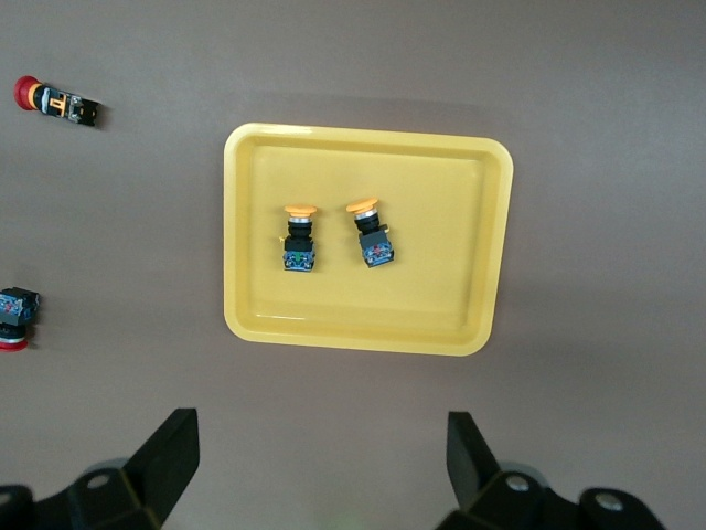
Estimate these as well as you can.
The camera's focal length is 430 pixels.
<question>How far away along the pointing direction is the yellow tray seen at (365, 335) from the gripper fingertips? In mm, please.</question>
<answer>~376 millimetres.</answer>
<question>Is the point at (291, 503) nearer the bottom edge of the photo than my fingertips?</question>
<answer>Yes.</answer>
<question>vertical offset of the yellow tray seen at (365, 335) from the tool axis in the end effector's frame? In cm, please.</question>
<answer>Down by 7.2 centimetres.</answer>
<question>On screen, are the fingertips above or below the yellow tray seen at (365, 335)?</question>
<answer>Below.</answer>
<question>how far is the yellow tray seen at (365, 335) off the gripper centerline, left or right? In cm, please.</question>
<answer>Right by 2.7 centimetres.</answer>
